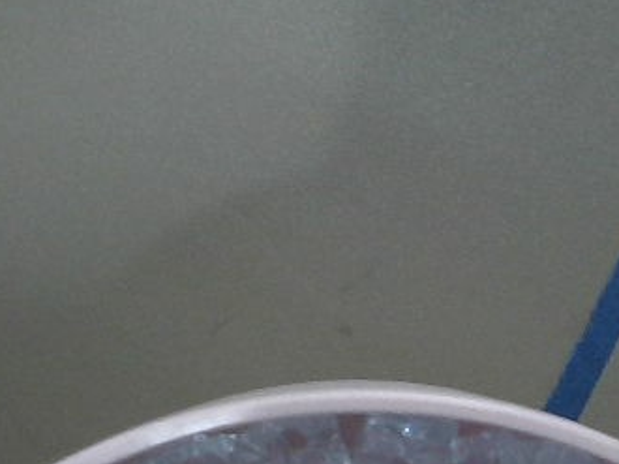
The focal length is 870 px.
Q1. Roughly how far is the point at (235, 316) from the point at (134, 200) in the actual scene (centimetres)? Tell me briefly.
A1. Measured in 3D, the distance from the point at (235, 316) to the point at (134, 200) is 4.0 centimeters.

Q2. How far into the scene is the point at (134, 200), counting from the camera (centimetres)? Tell me briefly.
A2. From where the picture was taken, the point at (134, 200) is about 22.8 centimeters away.

Q3. What's the distance from my viewpoint to the point at (83, 147) (centimetres)? Tell me briefly.
A3. Seen from the camera, the point at (83, 147) lies at a depth of 22.7 centimeters.

Q4. What's the z-distance of the point at (75, 12) from the camera (centimetres)? Tell me briefly.
A4. The point at (75, 12) appears at a camera distance of 22.5 centimeters.

Q5. How distant is the point at (567, 72) from the point at (571, 147) (centimetres)? Tell me briefly.
A5. The distance from the point at (571, 147) to the point at (567, 72) is 1.9 centimeters.

Q6. Tell me how far into the scene the point at (49, 352) sits, measured from the camera. Answer in centimetres. Tell me briefly.
A6. The depth of the point at (49, 352) is 23.0 centimeters.

Q7. Tell me how far into the scene the point at (571, 147) sits, measured from the camera. Answer in centimetres. Tell me briefly.
A7. Seen from the camera, the point at (571, 147) lies at a depth of 22.6 centimeters.

